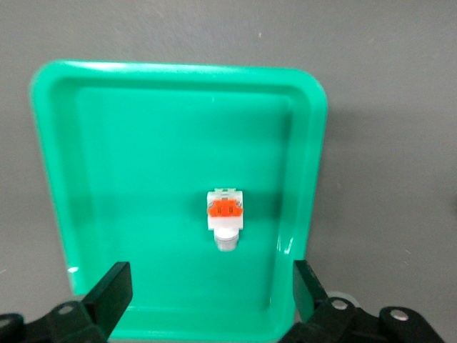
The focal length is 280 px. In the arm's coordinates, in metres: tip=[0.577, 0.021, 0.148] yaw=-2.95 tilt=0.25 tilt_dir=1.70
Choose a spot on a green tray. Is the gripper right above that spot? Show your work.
Green tray: pixel (140, 138)
Going straight down, the gripper lands at: (222, 194)
Offset right in the image ≈ -0.083 m
Offset up in the image ≈ 0.056 m
Image right, in the arm's axes = (cos(yaw), sin(yaw)) = (cos(-2.95), sin(-2.95)) = (-0.982, -0.190)
Image up, in the arm's axes = (-sin(yaw), cos(yaw)) = (0.190, -0.982)
Move = offset right · image right + offset up · image up = -0.083 · (-0.982, -0.190) + 0.056 · (0.190, -0.982) = (0.092, -0.039) m
New position = tip + move = (0.577, 0.021) + (0.092, -0.039) = (0.669, -0.018) m
Length of the move = √(0.092² + (-0.039)²) = 0.100 m
Lined up (within 0.02 m)? 0.100 ≥ 0.02, so no
